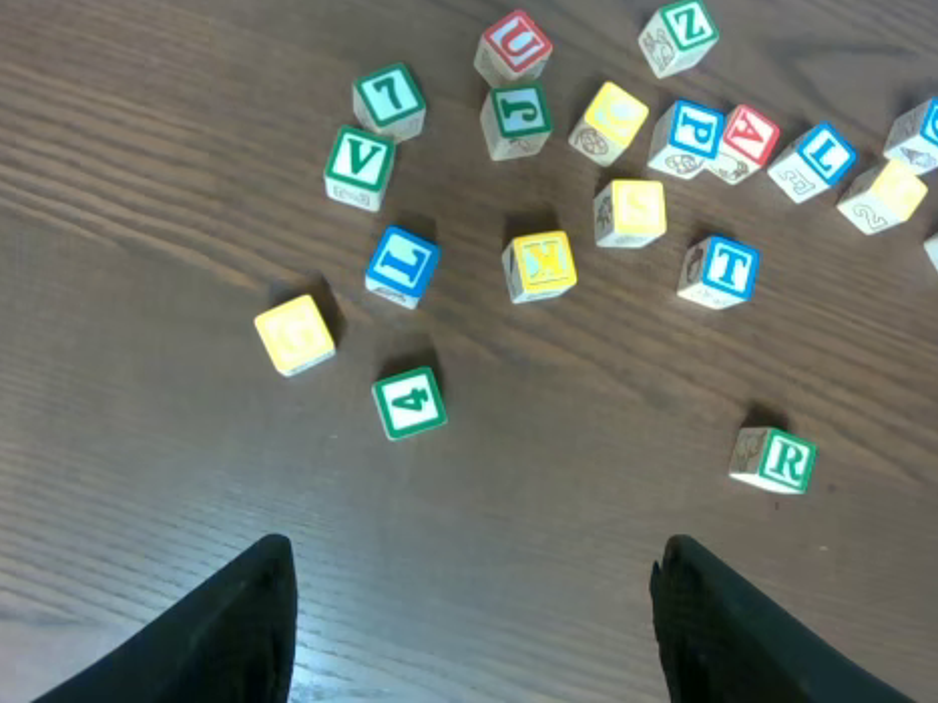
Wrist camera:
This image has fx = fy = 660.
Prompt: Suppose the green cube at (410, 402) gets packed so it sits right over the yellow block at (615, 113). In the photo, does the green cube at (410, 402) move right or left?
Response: right

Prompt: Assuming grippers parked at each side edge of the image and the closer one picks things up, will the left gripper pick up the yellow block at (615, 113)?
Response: no

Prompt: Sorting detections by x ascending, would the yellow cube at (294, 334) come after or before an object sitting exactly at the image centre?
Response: before

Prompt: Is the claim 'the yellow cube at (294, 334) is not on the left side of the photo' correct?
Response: no

